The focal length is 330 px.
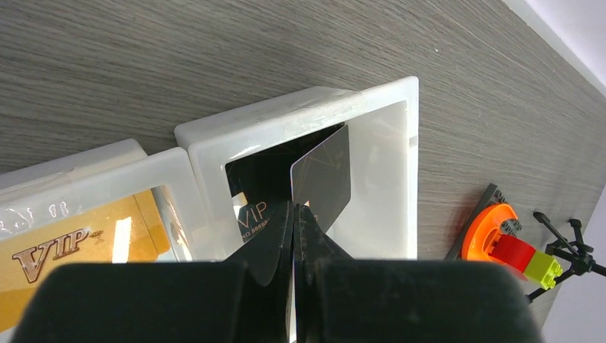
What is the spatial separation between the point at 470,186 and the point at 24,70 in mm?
410

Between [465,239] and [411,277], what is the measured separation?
39.8cm

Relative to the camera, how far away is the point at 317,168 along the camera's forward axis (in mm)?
188

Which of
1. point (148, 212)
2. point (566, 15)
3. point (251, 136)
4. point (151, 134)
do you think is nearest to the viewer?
point (251, 136)

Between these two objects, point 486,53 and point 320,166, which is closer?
point 320,166

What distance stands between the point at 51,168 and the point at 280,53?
0.138 m

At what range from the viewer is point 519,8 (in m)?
0.339

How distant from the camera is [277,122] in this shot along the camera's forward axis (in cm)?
13.1

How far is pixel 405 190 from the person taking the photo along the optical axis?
19.4 centimetres

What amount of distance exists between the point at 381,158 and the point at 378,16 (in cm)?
11.6

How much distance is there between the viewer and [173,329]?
0.030 m

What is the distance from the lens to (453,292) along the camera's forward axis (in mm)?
33

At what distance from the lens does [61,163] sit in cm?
15.1

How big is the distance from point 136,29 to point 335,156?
126mm

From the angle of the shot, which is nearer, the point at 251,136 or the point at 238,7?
the point at 251,136

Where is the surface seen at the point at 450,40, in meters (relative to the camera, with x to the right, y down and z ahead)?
(0.131, -0.117, 0.294)

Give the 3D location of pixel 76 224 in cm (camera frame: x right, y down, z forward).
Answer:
(-9.9, 2.3, 14.3)

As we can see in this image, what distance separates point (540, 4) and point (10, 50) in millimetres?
449

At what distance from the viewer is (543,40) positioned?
387mm

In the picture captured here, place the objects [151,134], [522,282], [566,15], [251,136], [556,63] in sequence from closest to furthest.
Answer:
1. [251,136]
2. [151,134]
3. [566,15]
4. [556,63]
5. [522,282]

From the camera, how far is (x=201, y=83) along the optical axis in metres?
0.187

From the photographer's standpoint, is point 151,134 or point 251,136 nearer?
point 251,136

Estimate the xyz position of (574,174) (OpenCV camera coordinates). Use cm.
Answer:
(47.6, 0.6, 58.2)
